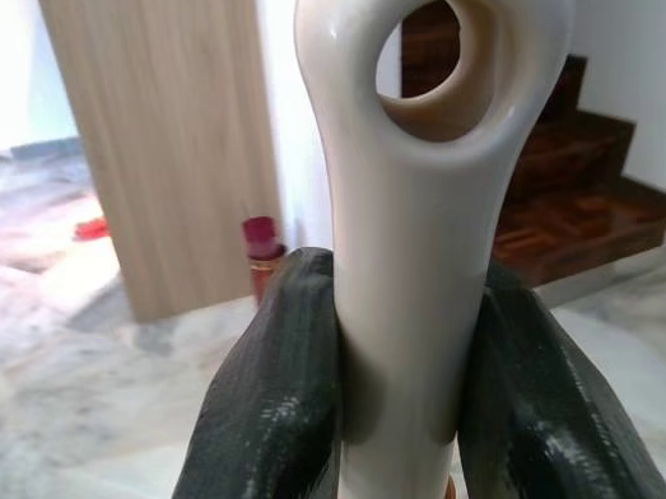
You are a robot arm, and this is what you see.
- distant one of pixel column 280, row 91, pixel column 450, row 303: pixel column 280, row 91
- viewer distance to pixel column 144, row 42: 111.1 centimeters
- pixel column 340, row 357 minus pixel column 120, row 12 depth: -100.1 centimeters
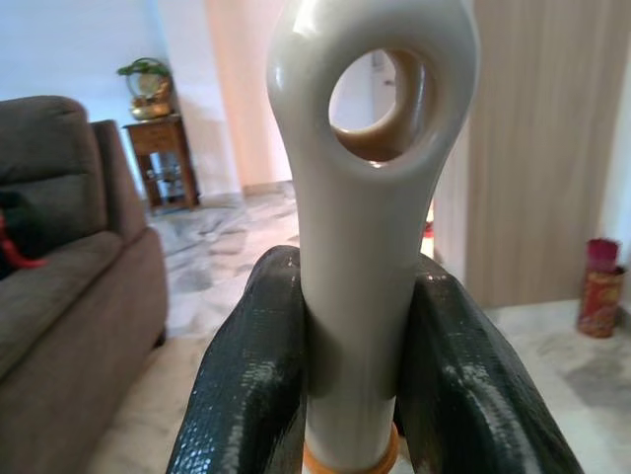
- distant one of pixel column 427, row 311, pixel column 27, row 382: pixel column 27, row 382
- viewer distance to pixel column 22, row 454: 80.1 centimeters
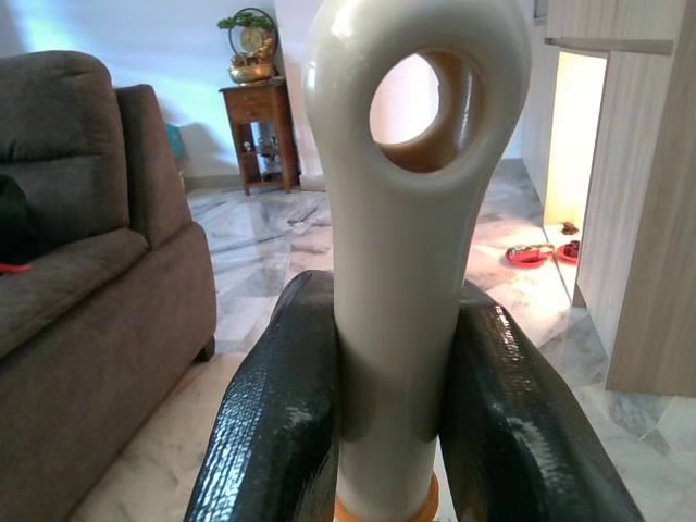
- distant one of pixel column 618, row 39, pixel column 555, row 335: pixel column 555, row 335
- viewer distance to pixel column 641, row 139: 90.1 centimeters
